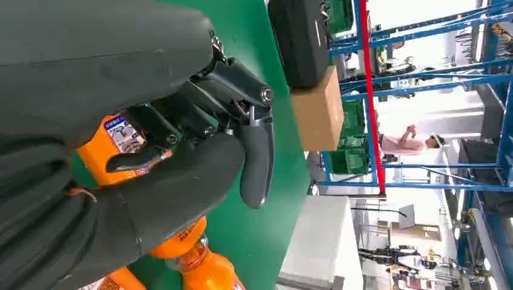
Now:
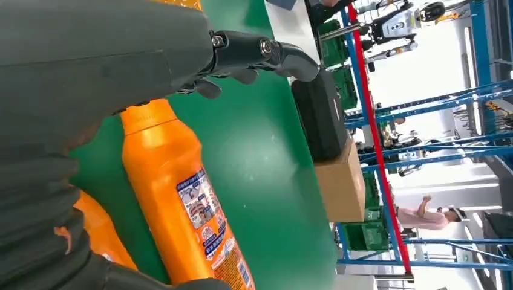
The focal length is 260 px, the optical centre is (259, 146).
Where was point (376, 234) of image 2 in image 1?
[358, 159]
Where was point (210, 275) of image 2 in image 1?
hidden
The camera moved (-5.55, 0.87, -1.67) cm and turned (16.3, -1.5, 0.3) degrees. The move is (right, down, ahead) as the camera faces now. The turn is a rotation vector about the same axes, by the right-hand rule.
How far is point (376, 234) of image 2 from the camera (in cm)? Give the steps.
In image 1: (358, 159)
Lens distortion: small
With the camera's turn undone = (358, 159) rotated by (-16.3, 1.5, -0.3) degrees = (372, 236)
Disparity in x = 372 - 376 = -4 px, too small to triangulate
Estimated depth ~ 263.2 cm
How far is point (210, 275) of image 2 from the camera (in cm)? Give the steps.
In image 1: hidden, so can't triangulate
Estimated depth ~ 25.9 cm
